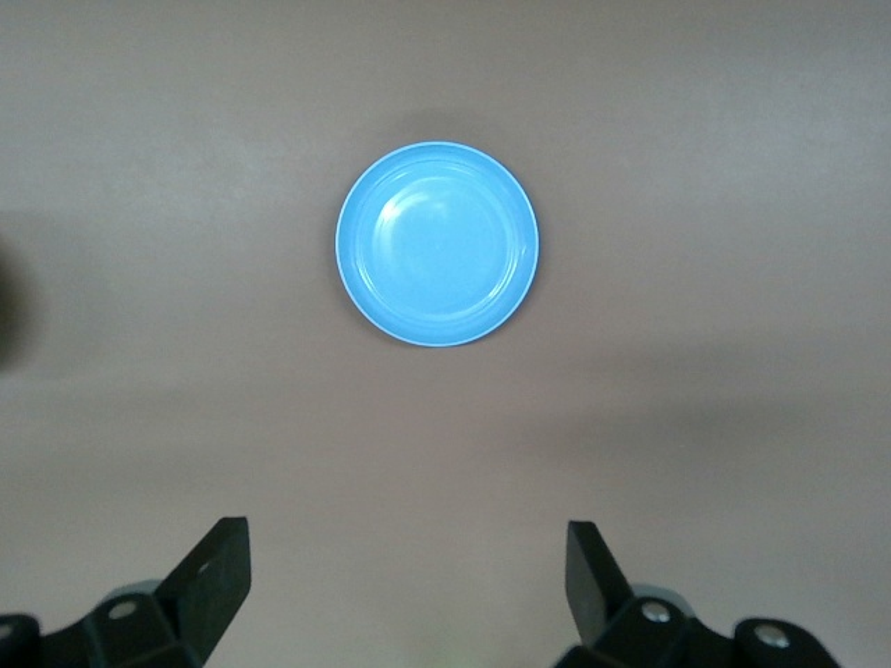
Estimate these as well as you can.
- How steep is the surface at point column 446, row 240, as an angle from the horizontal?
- 1°
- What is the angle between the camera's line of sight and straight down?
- 9°
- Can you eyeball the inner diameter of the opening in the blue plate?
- 7.2 inches
